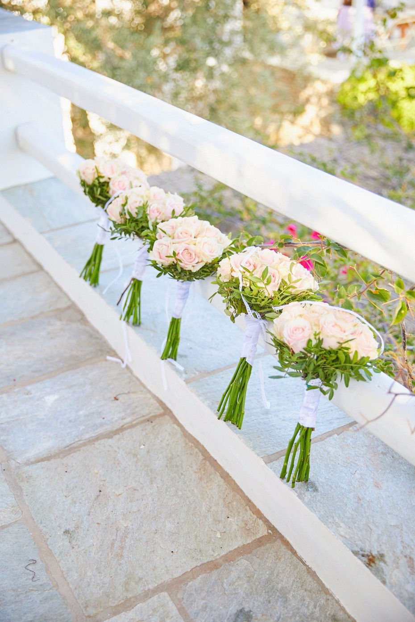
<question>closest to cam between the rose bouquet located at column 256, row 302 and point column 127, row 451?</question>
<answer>The rose bouquet located at column 256, row 302.</answer>
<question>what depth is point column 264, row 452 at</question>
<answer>About 166 cm.</answer>
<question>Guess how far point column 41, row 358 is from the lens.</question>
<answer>About 215 cm.</answer>
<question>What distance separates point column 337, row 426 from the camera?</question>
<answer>About 173 cm.</answer>
